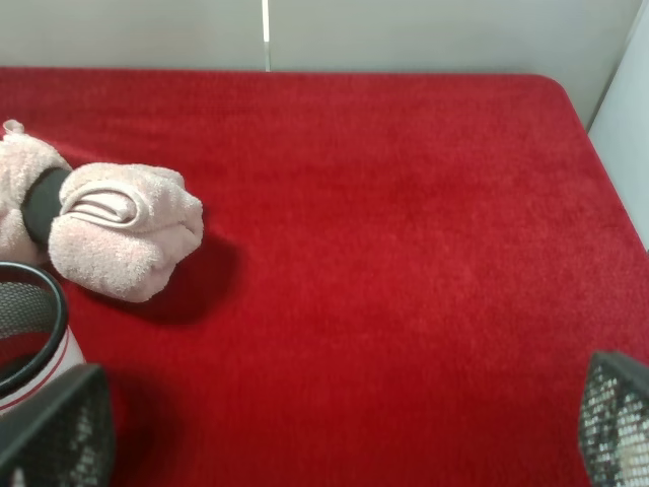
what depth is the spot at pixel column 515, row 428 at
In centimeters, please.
It's about 39.2 cm away.
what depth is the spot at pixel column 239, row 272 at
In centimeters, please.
It's about 46.8 cm away.
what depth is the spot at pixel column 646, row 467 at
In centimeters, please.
It's about 9.2 cm away.
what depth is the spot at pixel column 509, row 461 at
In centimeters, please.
It's about 37.8 cm away.
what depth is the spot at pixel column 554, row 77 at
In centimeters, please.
It's about 70.5 cm away.
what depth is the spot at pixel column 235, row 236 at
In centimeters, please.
It's about 49.2 cm away.
